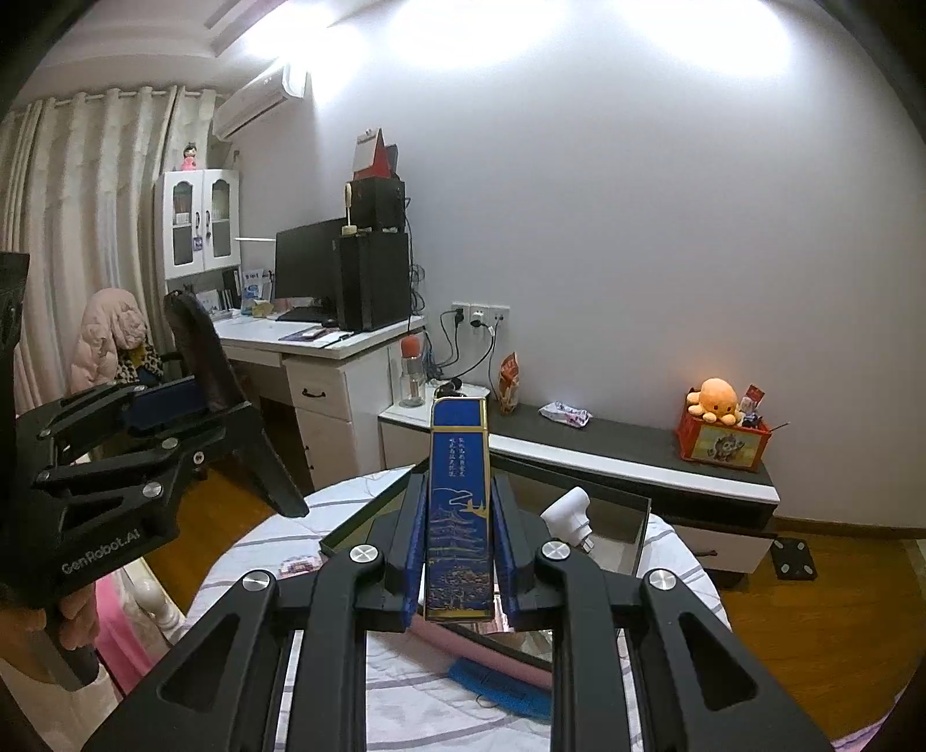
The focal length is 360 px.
Input: Jaw opening for the blue box located at <459, 509>?
Output: 0.017 m
Input: What depth would a depth sensor at the camera report for the blue box located at <459, 509>?
Output: 0.099 m
